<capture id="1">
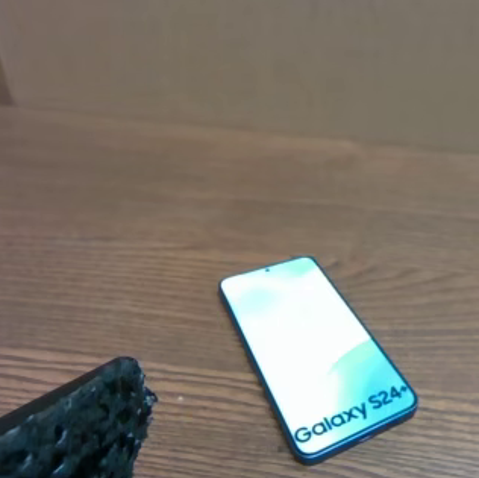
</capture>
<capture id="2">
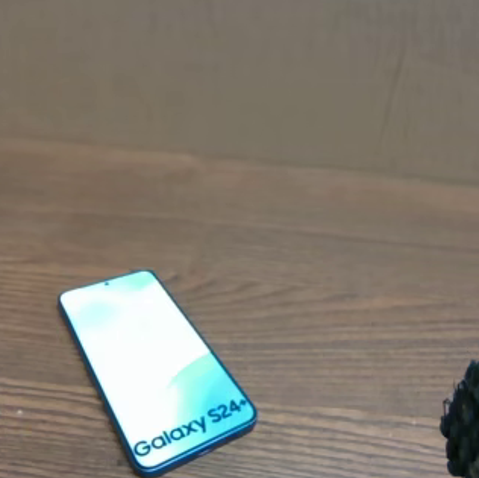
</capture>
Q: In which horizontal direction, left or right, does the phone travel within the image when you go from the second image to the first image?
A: right
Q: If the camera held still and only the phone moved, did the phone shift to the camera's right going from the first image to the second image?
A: no
